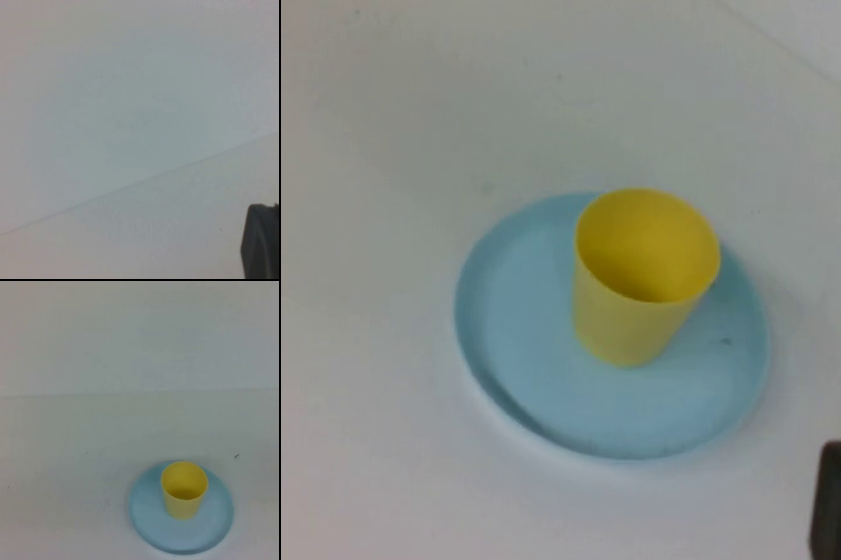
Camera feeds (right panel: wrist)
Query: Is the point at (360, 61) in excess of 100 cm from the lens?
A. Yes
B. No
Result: B
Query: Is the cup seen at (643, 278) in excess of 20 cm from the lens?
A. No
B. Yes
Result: B
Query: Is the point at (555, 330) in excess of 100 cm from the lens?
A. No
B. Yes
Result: A
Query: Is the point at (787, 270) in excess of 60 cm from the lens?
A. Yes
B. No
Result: B
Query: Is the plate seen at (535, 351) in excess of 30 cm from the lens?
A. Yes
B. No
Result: A
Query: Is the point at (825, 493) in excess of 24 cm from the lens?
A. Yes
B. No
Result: B
